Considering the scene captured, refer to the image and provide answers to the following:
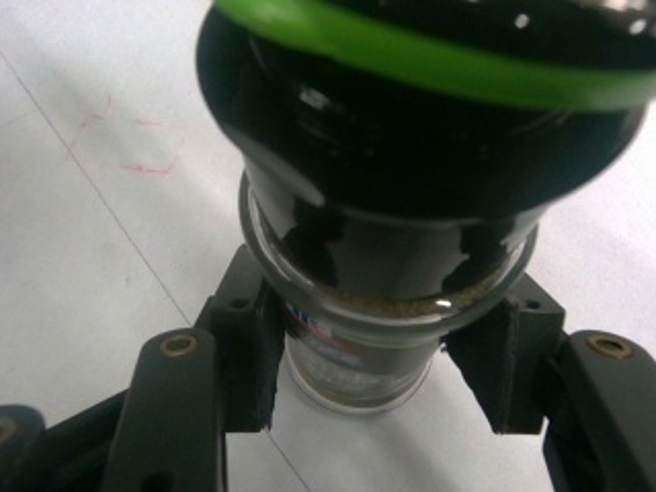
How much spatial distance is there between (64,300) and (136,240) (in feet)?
0.092

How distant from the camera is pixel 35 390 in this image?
0.412 ft

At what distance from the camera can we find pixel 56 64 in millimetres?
191

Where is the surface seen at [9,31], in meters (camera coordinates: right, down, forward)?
(-0.146, -0.098, 0.202)

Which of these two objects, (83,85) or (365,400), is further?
(83,85)

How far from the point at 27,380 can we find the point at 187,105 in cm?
11.2

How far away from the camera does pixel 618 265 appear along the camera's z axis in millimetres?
144

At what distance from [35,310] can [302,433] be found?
0.091 meters

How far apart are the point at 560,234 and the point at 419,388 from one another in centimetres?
7.2

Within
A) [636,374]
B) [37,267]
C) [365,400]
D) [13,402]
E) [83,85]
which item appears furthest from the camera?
[83,85]

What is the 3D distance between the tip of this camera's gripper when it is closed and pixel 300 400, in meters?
0.041

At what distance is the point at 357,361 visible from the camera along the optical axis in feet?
0.216

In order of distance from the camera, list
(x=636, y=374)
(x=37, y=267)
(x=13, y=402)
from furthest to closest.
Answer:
(x=37, y=267) → (x=13, y=402) → (x=636, y=374)

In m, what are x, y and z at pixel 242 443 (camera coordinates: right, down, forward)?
(-0.023, 0.053, 0.119)

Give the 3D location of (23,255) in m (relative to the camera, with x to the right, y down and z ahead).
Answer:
(-0.101, 0.003, 0.146)

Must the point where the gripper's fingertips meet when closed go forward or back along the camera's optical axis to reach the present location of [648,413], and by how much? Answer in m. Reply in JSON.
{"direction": "back", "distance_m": 0.060}

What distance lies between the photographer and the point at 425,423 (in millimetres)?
121

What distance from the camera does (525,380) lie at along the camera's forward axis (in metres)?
0.071

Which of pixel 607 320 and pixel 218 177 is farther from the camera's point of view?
pixel 218 177

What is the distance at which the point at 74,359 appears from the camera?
13.0cm

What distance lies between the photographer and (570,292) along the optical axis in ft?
0.458

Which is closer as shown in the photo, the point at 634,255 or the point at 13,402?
the point at 13,402

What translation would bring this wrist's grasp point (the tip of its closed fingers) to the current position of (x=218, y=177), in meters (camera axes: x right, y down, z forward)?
(-0.048, -0.031, 0.049)

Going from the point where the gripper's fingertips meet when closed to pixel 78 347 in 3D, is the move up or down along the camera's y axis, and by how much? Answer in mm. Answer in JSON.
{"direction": "down", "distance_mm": 24}

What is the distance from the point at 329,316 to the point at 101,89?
0.586 ft

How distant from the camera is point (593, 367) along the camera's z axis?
6.0 cm

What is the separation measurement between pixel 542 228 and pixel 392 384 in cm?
9.6
